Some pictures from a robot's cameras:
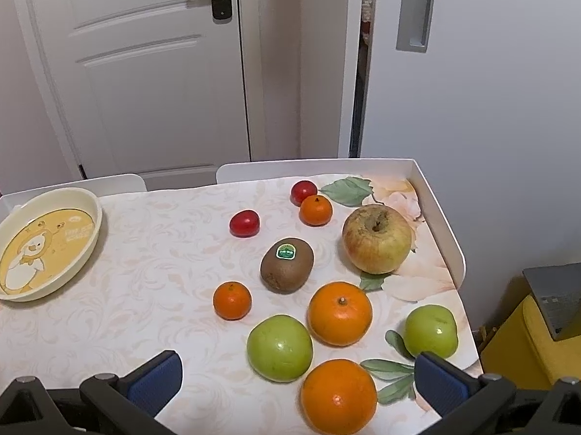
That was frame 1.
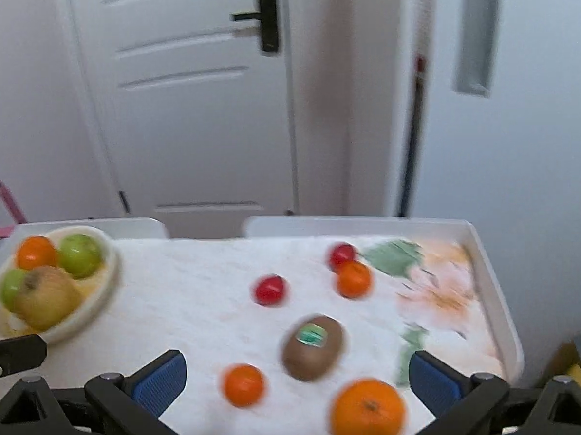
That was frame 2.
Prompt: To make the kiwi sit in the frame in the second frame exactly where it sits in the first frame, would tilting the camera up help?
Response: No

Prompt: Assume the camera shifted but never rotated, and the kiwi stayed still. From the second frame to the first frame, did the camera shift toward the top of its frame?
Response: No

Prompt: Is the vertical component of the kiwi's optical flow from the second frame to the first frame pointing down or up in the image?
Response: Up

